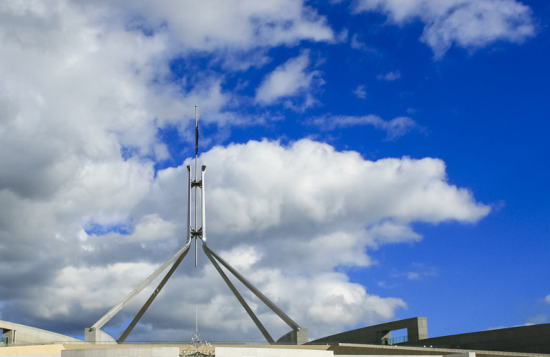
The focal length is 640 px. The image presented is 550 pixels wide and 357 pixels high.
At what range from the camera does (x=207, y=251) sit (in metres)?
66.7

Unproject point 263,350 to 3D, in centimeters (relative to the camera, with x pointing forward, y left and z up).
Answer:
(4543, 84, -1239)

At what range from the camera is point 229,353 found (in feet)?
146

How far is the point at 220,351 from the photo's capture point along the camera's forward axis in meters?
44.3

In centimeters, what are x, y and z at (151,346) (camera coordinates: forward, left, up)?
(4428, 883, -1203)

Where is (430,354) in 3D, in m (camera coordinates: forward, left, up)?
(50.47, -11.92, -13.75)

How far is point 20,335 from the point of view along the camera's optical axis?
66.7 metres

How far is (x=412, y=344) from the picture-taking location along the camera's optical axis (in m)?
65.2

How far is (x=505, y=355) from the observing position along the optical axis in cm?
4949

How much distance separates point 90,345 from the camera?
48.5 meters

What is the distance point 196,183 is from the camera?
67.5m

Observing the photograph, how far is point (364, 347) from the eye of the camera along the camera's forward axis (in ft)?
176
